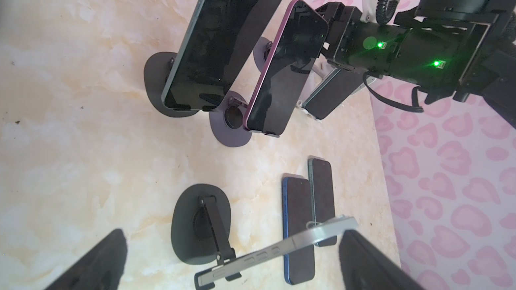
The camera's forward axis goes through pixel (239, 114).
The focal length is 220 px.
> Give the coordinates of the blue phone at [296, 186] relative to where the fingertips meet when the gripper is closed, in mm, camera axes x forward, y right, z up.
(285, 111, -63)
